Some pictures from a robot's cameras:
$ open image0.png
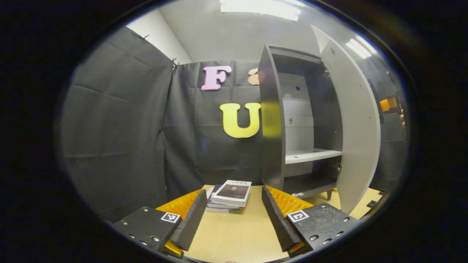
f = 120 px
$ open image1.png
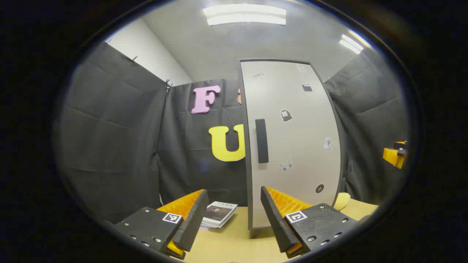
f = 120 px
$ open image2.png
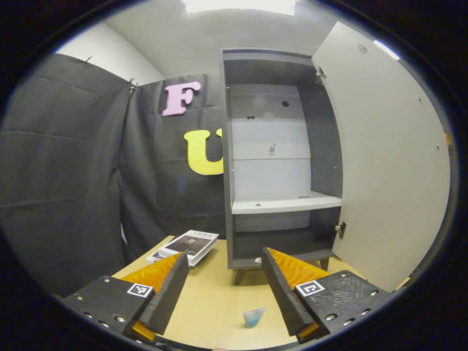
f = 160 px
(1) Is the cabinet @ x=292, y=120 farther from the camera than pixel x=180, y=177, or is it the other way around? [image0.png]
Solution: pixel x=180, y=177
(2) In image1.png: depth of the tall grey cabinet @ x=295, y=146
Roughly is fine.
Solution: approximately 35 centimeters
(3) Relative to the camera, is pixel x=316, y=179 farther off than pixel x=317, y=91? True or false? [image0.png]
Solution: false
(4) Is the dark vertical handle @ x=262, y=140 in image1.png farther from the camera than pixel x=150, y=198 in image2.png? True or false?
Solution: false
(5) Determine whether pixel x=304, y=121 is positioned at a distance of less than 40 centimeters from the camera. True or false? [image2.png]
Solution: false
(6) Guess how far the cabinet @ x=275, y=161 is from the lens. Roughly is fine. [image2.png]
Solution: approximately 72 centimeters
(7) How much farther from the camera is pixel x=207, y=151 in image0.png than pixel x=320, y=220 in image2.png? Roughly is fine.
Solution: 39 centimeters
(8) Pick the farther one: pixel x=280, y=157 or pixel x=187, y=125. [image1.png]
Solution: pixel x=187, y=125
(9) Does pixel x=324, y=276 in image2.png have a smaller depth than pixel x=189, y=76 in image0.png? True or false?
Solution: true
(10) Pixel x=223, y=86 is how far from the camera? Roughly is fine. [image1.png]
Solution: approximately 116 centimeters
